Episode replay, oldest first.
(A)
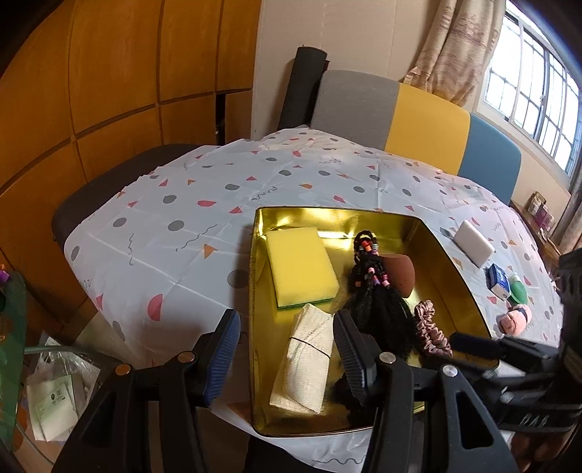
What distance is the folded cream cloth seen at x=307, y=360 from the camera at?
18.6cm.
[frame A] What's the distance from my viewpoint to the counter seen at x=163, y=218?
36.3cm.
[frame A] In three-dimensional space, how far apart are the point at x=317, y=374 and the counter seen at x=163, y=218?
35.8cm.
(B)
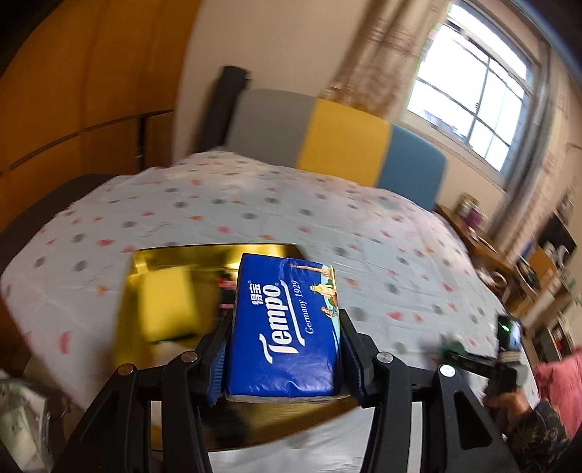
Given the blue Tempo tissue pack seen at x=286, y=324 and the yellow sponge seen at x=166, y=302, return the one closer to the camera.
The blue Tempo tissue pack.
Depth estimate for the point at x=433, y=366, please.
30.6cm.
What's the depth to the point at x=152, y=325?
23.1cm.
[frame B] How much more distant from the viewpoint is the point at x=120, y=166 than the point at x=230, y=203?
29.8cm.
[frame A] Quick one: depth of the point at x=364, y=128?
88.5cm.
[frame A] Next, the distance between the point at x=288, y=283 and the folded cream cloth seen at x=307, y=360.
8.8cm.
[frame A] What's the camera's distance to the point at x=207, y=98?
89.1cm.
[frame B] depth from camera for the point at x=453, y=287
50.2cm.
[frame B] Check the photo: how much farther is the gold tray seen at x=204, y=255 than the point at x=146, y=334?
12.3cm.
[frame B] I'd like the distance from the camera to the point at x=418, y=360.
31.4cm.
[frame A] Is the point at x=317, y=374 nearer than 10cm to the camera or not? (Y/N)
N.
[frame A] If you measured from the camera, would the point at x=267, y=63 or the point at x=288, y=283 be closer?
The point at x=288, y=283.
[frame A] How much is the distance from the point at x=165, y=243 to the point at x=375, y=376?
33.9cm.
